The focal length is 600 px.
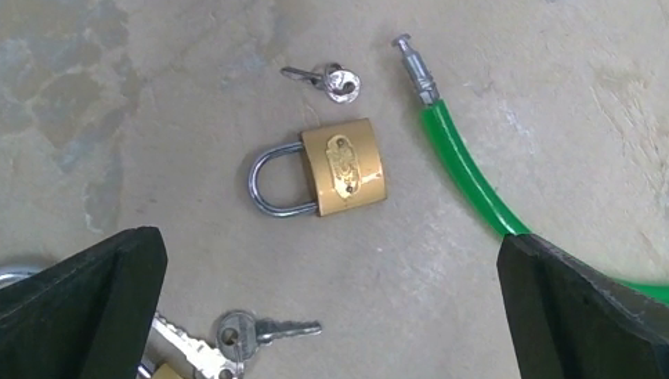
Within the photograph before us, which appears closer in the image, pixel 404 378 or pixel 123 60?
pixel 123 60

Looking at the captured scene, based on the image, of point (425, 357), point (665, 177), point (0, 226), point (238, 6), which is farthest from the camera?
point (665, 177)

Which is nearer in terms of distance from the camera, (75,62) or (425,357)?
(75,62)

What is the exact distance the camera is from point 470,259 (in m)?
0.28

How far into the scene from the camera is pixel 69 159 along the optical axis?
0.774 ft

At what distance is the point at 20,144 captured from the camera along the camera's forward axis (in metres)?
0.23

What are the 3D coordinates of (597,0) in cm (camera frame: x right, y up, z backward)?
(14.0, 10.0, -30.4)

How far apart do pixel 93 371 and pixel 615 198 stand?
0.27 metres

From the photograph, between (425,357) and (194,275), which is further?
(425,357)

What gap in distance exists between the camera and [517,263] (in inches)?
5.24

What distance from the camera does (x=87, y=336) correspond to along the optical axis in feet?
0.37

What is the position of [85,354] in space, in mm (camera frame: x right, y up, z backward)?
(-45, -30, -112)

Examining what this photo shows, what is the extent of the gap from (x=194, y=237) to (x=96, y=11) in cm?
9.9

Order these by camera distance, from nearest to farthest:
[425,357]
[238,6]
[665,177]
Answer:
[238,6] < [425,357] < [665,177]

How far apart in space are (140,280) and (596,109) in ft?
0.83

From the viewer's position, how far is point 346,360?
26.5cm

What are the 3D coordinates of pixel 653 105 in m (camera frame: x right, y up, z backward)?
(0.173, 0.045, -0.313)

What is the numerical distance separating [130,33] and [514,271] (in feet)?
0.60

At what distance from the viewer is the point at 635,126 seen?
0.31m

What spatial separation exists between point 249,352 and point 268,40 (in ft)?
0.43

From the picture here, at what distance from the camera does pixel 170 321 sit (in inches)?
9.66

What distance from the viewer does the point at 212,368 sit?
0.813 ft
